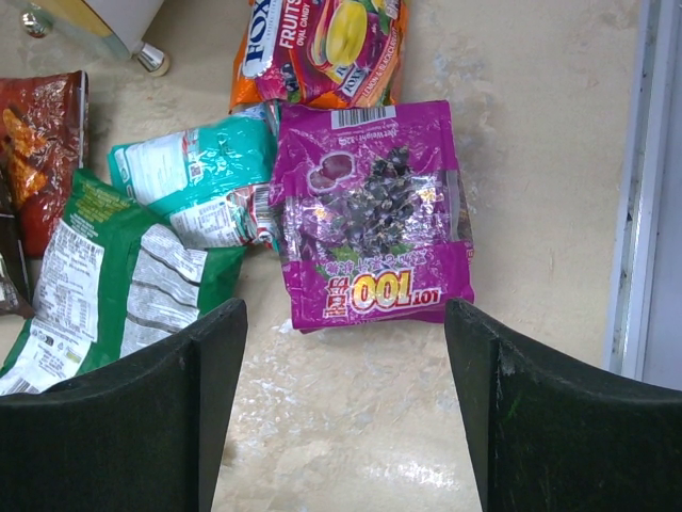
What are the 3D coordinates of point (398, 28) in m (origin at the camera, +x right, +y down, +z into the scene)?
(0.041, -0.193, 0.344)

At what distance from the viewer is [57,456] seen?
0.184 feet

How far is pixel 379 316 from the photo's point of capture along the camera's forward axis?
289mm

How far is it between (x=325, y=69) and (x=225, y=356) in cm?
28.1

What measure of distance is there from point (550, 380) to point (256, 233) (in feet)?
0.933

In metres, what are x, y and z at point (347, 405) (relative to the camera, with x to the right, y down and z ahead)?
(0.000, 0.117, 0.340)

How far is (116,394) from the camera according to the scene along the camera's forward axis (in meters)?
0.068

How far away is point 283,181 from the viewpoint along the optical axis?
313 millimetres

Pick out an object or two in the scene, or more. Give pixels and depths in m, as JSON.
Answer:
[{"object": "teal packet", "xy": [197, 160], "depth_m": 0.342}, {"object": "purple candy pack", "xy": [368, 213], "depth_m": 0.299}, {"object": "orange fruit-candy pack", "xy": [321, 48], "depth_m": 0.338}, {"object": "green bag", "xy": [108, 289], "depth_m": 0.338}, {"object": "metal rail", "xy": [639, 181], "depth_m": 0.335}]

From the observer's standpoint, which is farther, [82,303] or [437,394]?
[82,303]

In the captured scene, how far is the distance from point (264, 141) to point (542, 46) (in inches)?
9.67

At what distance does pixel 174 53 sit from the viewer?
39.7 centimetres

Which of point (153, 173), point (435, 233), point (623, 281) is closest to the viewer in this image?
point (435, 233)

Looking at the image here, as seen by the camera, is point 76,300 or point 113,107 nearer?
point 76,300

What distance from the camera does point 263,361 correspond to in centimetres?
35.4

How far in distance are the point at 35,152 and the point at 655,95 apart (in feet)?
1.768

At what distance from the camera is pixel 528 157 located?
339 millimetres

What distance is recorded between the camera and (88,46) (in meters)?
0.360
